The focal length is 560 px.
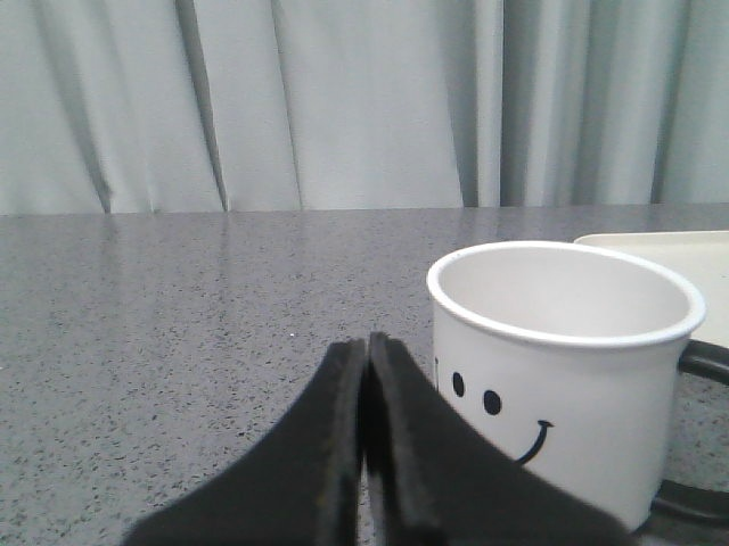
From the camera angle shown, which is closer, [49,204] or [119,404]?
[119,404]

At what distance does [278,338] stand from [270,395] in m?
0.06

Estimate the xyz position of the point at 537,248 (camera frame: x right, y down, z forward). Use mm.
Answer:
(75, 0, 245)

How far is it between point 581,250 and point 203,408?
7.72 inches

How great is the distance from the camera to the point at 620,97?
2.062ft

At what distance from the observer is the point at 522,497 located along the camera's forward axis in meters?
0.06

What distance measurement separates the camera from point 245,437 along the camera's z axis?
0.854 ft

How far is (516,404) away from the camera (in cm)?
17.5

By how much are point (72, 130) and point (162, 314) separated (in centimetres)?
34.3

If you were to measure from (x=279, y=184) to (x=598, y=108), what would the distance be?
0.38 meters

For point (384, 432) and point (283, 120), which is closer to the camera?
point (384, 432)

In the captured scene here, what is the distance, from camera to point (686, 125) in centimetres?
64.7

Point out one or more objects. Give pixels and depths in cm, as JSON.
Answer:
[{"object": "white mug", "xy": [564, 377], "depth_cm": 16.5}]

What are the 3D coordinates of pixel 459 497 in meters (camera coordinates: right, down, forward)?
(0.011, 0.028, 0.063)

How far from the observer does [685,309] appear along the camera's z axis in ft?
0.61

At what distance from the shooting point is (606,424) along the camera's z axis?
0.555ft

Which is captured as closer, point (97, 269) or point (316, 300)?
point (316, 300)

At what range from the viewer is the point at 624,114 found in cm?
62.9
